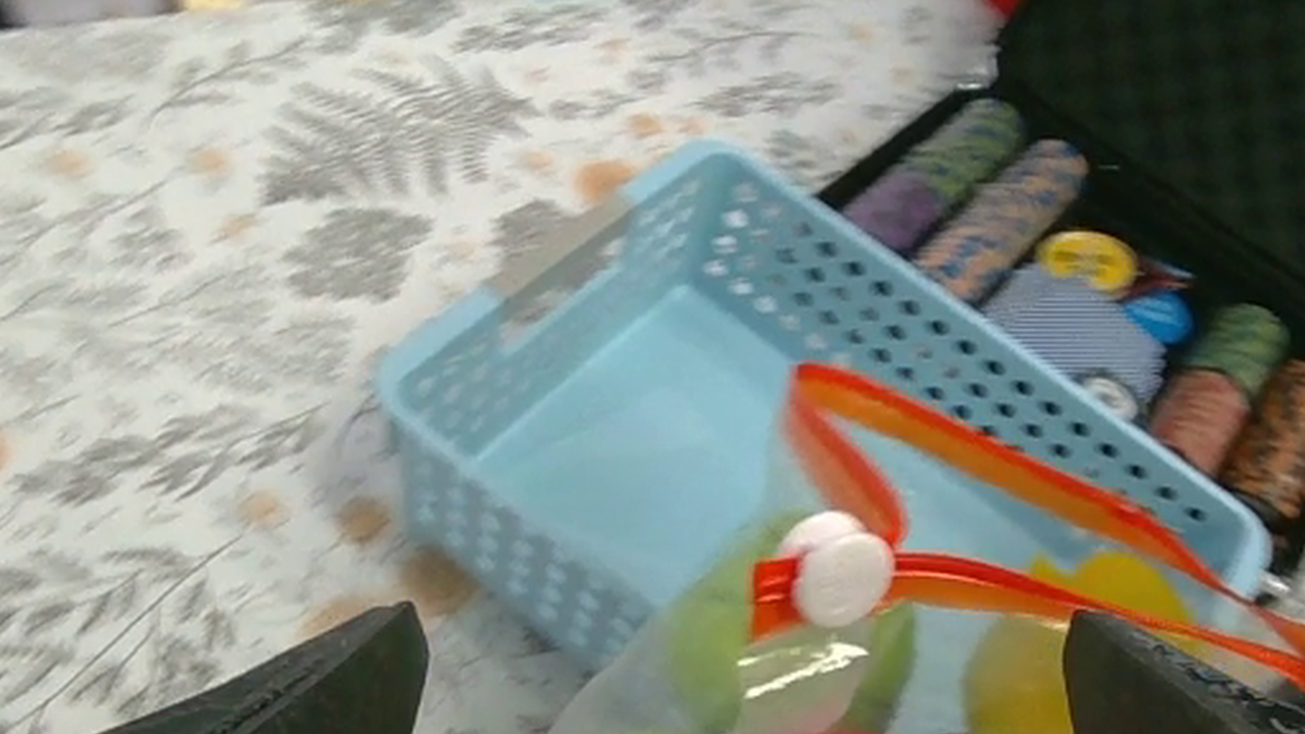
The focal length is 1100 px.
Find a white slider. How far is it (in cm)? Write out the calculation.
Location: (842, 582)
Opposite edges: (825, 514), (857, 621)
Size in pixels = √((857 − 825)² + (621 − 514)²) = 112 px
Actual size ≈ 1.7 cm
Depth = focal length × actual size ÷ size in pixels = 1100 × 1.7 ÷ 112 = 16.7 cm
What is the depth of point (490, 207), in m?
0.542
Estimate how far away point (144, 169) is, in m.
0.495
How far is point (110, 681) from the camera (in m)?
0.370
